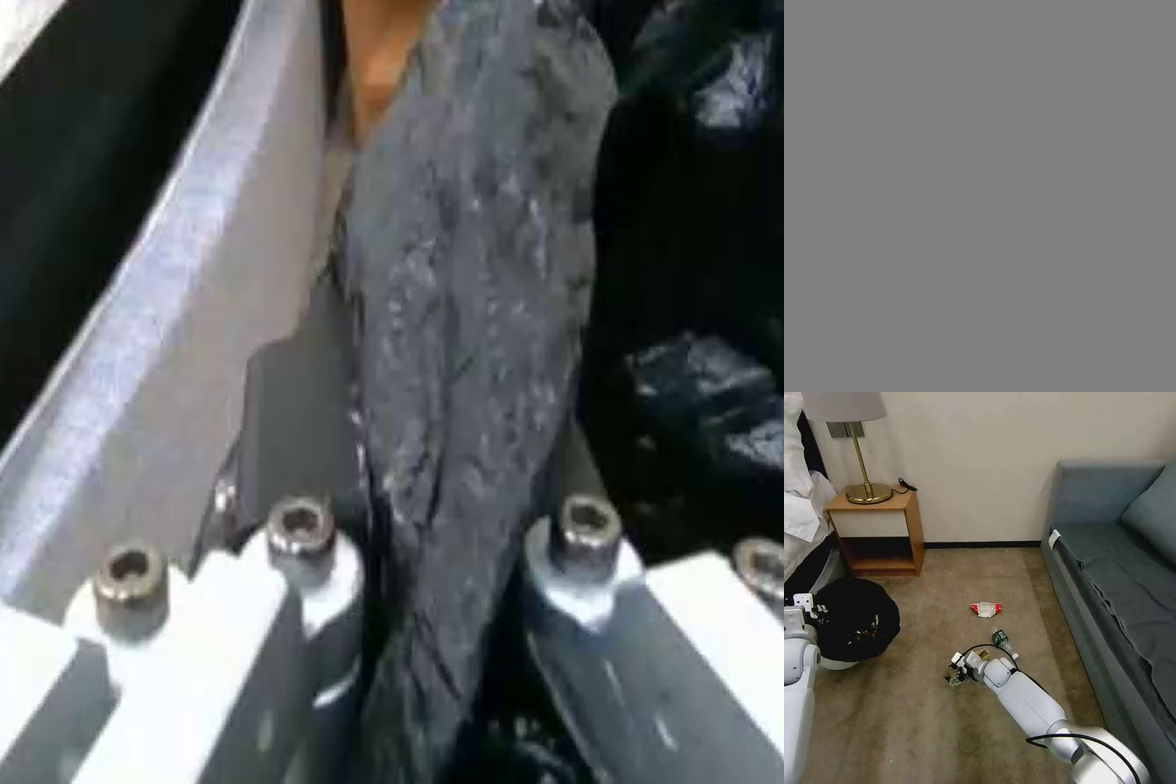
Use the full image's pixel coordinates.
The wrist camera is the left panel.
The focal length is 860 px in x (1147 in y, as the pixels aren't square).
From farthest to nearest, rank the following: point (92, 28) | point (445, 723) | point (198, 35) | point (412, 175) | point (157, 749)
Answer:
point (198, 35)
point (92, 28)
point (412, 175)
point (445, 723)
point (157, 749)

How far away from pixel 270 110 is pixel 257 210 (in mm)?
61

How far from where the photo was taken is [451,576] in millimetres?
96

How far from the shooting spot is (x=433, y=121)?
0.120 metres

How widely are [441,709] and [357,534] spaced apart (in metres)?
0.017

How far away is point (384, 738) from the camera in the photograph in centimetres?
9.5

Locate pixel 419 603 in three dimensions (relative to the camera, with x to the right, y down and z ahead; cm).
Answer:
(0.3, 1.7, 9.5)

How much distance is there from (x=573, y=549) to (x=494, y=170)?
0.039 metres

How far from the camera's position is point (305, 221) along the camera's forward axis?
0.751m

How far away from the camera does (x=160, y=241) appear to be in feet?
1.754

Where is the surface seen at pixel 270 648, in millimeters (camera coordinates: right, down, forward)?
(-12, 18, 82)

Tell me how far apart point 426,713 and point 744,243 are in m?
0.119

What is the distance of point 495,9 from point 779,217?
0.081 meters

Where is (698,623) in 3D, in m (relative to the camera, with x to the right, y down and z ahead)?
(0.028, 0.016, 0.082)

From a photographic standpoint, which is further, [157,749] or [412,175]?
[412,175]

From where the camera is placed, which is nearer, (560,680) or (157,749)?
(157,749)

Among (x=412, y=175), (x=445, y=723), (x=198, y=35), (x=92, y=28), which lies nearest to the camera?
(x=445, y=723)

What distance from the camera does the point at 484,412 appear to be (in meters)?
0.102

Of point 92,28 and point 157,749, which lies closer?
point 157,749

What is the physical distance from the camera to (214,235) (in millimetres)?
551

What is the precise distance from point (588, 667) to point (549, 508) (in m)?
0.014

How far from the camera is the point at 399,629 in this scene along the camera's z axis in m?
0.096

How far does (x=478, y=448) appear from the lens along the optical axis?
100 mm
